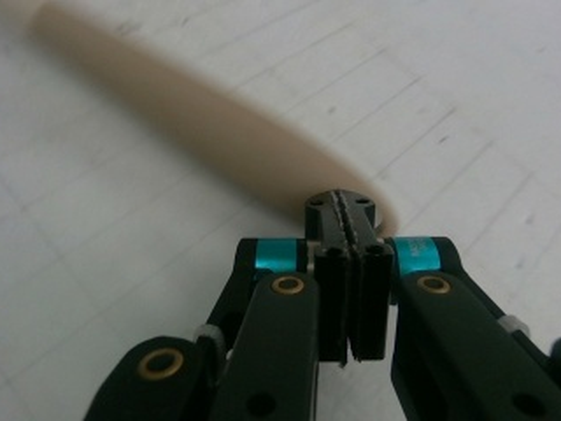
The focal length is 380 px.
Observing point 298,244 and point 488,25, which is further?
point 488,25

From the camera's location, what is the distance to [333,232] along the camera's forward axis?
0.269ft

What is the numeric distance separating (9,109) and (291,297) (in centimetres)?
11.6

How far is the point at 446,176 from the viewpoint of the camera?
0.14 meters

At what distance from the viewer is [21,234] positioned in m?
0.11

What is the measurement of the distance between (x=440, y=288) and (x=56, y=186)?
108mm

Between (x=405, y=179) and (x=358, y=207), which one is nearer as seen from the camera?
(x=358, y=207)

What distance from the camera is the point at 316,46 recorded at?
6.13 inches

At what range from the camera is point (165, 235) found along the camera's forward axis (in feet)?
0.37

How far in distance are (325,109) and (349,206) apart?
62 millimetres

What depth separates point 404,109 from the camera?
147mm

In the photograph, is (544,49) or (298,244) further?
(544,49)

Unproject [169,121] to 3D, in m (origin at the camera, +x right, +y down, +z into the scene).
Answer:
(-0.037, -0.030, 0.130)

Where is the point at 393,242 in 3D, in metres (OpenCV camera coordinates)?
(0.024, 0.007, 0.081)

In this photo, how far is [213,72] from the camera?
0.467ft

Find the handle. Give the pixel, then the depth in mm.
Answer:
(186, 132), 129 mm

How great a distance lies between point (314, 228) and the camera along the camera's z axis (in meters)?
0.09

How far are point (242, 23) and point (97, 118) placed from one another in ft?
0.23
